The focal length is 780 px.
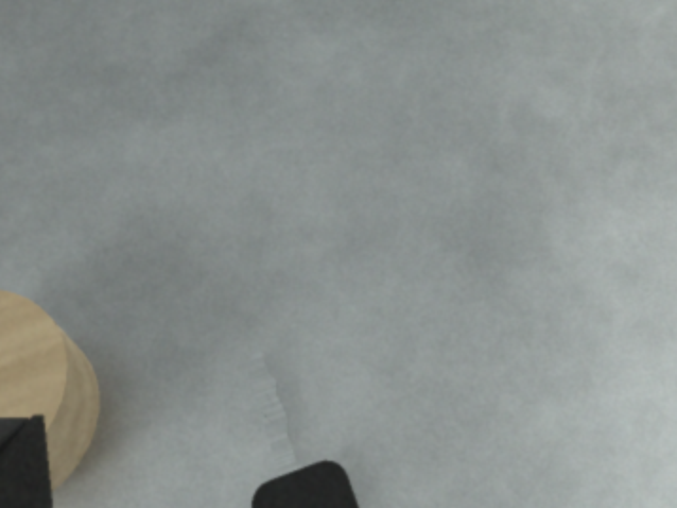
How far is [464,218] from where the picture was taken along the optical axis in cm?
23.5

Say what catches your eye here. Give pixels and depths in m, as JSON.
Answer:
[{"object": "key", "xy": [301, 501], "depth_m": 0.196}]

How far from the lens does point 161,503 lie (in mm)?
201

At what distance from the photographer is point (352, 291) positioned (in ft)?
0.74

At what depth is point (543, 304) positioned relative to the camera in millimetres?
221

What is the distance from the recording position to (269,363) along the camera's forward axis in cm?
21.6
